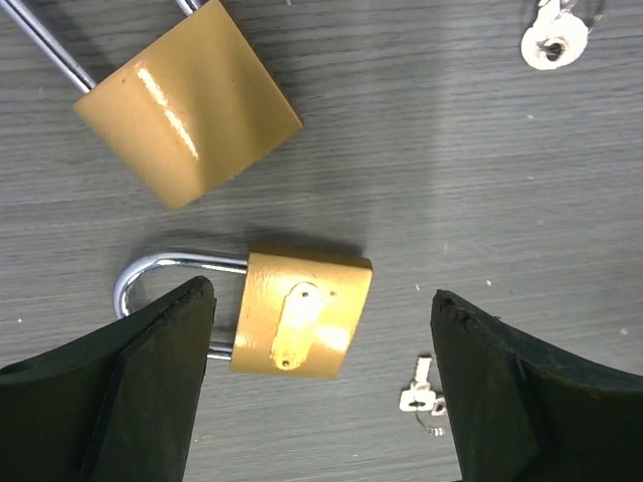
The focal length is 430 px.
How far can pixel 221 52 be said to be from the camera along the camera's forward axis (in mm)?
126

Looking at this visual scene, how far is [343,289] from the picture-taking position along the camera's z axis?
17.6cm

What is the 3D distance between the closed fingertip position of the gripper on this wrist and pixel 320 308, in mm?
31

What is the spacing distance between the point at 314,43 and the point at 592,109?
0.11 meters

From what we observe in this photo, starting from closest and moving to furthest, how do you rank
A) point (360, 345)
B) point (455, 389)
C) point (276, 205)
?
point (455, 389) < point (276, 205) < point (360, 345)

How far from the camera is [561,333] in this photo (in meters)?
0.23

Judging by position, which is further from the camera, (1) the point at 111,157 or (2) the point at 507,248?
(2) the point at 507,248

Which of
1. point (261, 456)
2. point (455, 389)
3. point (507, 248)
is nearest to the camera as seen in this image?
point (455, 389)

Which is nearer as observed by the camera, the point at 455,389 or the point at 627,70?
the point at 455,389

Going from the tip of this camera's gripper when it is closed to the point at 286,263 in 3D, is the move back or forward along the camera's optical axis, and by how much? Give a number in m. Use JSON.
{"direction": "forward", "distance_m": 0.019}

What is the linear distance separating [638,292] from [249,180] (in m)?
0.20

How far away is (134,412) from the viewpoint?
0.290 ft

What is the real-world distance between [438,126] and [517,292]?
0.322ft

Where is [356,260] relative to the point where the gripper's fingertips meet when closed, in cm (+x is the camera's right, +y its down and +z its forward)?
(1.3, -1.1, 3.0)

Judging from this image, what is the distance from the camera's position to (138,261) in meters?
0.18

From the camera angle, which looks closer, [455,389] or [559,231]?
[455,389]

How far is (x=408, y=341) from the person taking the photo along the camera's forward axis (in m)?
0.22

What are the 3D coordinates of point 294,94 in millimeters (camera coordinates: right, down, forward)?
(-9, -50, 149)

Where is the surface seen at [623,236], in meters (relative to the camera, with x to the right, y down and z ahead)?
(0.140, -0.002, 0.195)

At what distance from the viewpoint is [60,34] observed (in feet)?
0.44

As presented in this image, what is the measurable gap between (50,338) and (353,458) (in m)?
0.18

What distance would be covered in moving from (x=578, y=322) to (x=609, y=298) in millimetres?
19

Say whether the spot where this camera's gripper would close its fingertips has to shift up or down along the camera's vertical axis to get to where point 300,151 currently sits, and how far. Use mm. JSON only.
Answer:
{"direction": "up", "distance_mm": 52}

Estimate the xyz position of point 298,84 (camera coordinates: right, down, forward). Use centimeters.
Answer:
(-0.8, -5.3, 14.7)

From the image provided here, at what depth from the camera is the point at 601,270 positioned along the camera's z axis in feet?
0.67

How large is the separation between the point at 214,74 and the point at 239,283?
9.1 cm

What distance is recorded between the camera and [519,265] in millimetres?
199
